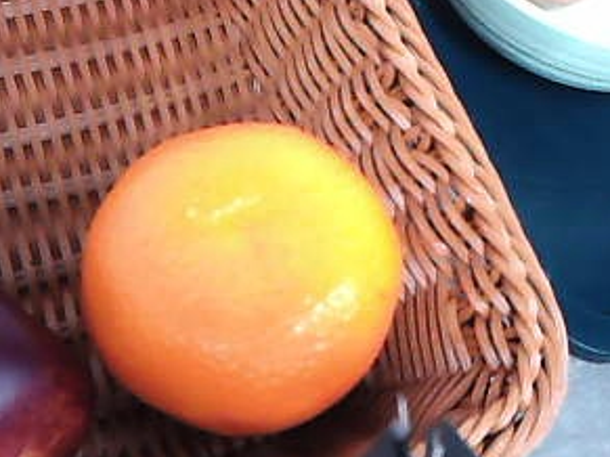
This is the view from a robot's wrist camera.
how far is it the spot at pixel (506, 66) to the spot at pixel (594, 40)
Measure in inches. 2.7
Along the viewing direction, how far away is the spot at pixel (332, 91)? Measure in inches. 10.9
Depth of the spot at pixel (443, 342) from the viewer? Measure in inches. 9.5
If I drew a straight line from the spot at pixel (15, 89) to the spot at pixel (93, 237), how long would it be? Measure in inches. 3.4
